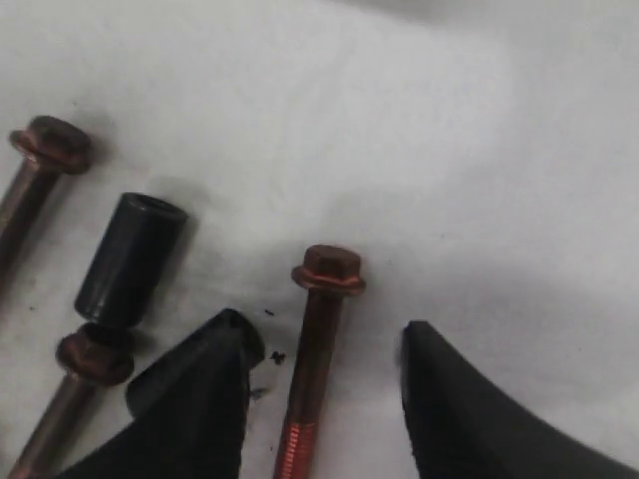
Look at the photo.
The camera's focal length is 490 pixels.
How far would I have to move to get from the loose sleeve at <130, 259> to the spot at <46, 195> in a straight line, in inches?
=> 1.3 inches
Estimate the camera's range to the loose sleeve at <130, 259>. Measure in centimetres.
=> 12.6 centimetres
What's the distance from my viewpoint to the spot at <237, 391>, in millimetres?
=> 90 millimetres
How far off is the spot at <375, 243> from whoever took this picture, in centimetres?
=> 13.8 centimetres
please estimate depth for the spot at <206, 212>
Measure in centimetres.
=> 14.0 centimetres
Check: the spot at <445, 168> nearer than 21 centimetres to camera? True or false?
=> true
